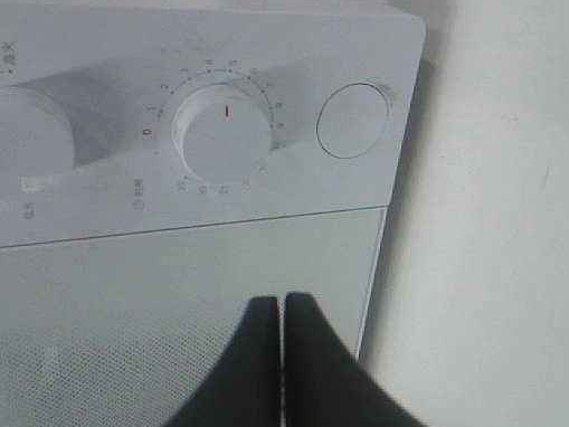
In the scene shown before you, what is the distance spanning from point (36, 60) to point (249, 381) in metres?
0.16

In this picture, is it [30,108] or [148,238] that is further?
[148,238]

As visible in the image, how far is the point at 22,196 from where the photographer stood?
0.20m

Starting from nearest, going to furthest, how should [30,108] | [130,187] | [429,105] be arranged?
[30,108] < [130,187] < [429,105]

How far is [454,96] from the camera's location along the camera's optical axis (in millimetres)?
252

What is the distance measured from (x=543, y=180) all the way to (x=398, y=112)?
7.3cm

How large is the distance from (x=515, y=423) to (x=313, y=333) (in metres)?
0.16

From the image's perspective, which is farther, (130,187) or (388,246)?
(388,246)

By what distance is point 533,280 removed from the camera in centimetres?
21.3

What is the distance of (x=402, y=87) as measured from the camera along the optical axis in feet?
0.82

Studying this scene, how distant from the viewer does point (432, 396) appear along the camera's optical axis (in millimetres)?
276

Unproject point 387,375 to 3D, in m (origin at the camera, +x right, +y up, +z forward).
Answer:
(0.056, -0.088, 0.312)

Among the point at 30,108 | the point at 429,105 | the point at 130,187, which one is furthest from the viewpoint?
the point at 429,105

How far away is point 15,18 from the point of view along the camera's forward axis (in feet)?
0.60

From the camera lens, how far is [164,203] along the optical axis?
9.37 inches

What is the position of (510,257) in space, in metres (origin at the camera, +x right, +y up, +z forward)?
(0.088, -0.017, 0.224)

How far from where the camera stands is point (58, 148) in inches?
7.63

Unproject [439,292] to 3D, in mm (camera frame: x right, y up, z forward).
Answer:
(72, -37, 265)

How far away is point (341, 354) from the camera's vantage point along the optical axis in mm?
95

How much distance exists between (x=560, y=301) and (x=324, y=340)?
0.450 feet

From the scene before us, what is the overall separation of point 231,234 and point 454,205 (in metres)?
0.10

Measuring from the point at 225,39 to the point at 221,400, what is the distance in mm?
164
